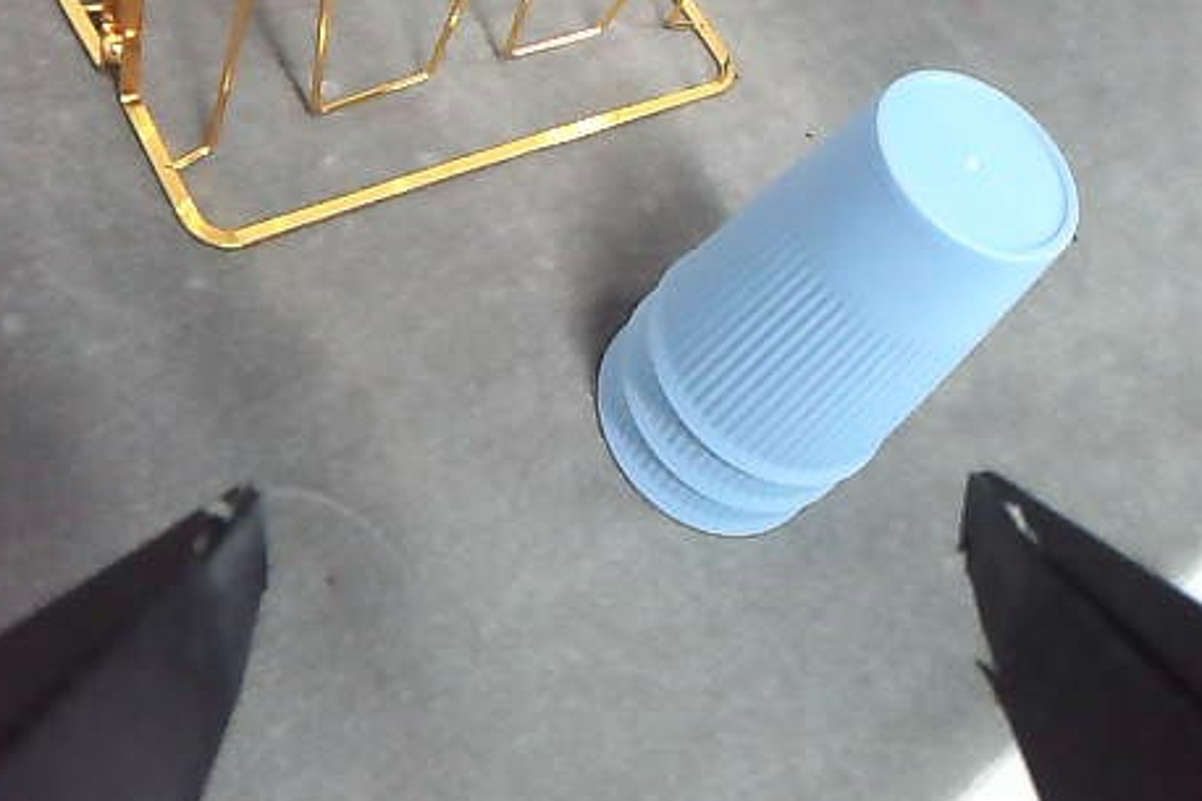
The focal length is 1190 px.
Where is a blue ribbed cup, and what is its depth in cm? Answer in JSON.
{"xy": [796, 334], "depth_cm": 30.2}
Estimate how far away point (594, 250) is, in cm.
42.5
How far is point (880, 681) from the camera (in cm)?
37.6
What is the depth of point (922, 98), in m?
0.276
